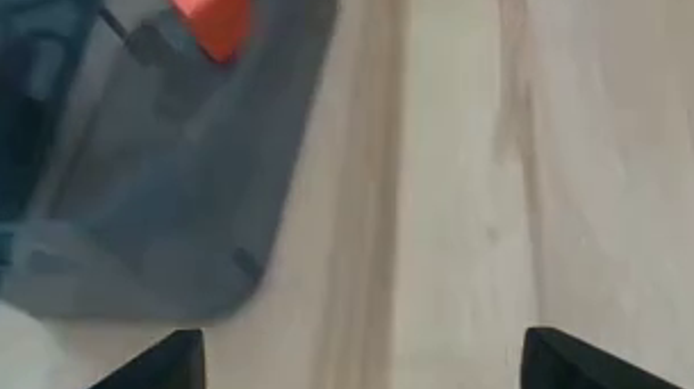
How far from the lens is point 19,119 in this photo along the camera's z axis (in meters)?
0.34

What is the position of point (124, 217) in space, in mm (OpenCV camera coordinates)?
(-63, 7, 204)

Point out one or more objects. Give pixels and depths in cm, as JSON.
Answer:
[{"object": "grey tray", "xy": [108, 117], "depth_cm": 35.3}, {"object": "red block", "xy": [208, 5], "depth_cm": 31.7}]

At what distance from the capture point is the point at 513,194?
0.812 feet

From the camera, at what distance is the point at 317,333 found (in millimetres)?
243

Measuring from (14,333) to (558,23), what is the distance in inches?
9.73

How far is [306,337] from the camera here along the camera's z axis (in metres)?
0.24

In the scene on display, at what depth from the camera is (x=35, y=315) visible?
28.6 cm

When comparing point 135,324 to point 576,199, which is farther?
point 135,324

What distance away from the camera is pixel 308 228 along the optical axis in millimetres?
269

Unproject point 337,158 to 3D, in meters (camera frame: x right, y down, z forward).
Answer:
(-0.004, -0.014, 0.284)

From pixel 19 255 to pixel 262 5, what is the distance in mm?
118

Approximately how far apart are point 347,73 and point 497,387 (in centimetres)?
15.0

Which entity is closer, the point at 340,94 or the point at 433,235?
the point at 433,235

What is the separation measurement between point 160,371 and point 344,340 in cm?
15.5

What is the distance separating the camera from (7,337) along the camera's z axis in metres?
0.29

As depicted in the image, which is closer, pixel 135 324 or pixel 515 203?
pixel 515 203

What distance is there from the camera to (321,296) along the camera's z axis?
25.0 cm
